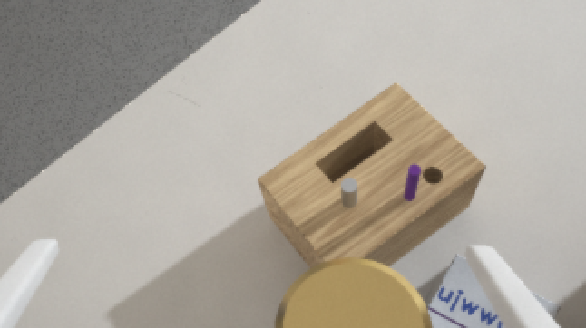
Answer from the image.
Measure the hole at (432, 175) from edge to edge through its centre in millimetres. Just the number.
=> 11
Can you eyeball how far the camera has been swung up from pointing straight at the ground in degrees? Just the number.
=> 28
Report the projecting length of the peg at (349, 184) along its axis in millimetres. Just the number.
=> 21
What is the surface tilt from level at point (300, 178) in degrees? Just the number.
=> 0
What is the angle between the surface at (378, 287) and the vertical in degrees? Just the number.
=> 90
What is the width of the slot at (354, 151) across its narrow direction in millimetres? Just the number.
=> 17
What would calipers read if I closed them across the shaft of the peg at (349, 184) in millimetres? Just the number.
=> 9
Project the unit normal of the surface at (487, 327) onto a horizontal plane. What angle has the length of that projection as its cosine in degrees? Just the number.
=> 90
